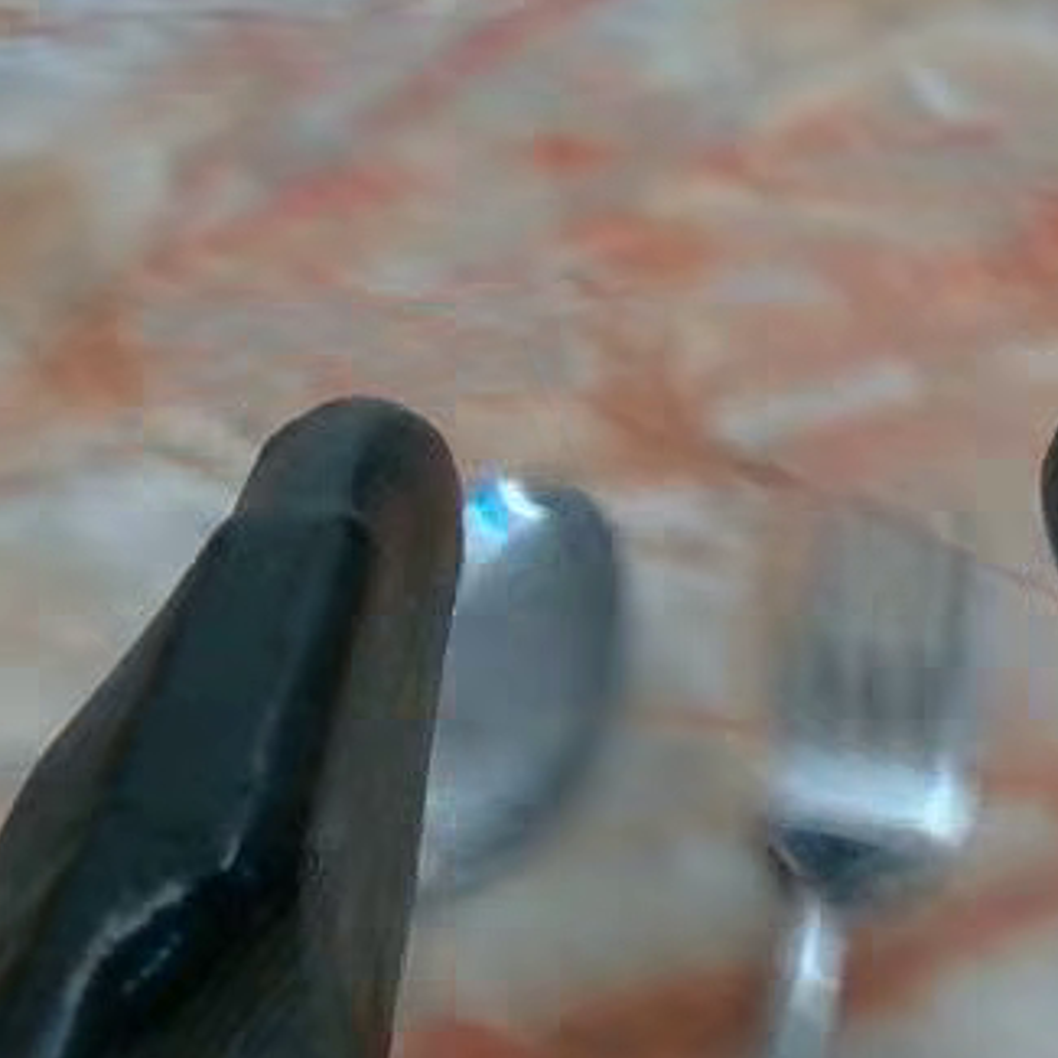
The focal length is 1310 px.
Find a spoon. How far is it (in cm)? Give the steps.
Pixel: (512, 672)
Opposite edges: (508, 861), (558, 487)
Apparent size = sqrt((558 - 508)^2 + (861 - 487)^2) = 377 px
True size ≈ 5.2 cm
Distance from the camera = focal length * true size / apparent size = 1310 * 5.2 / 377 = 18.1 cm
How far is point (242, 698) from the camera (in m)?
0.062
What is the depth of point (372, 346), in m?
0.271
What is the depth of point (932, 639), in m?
0.183
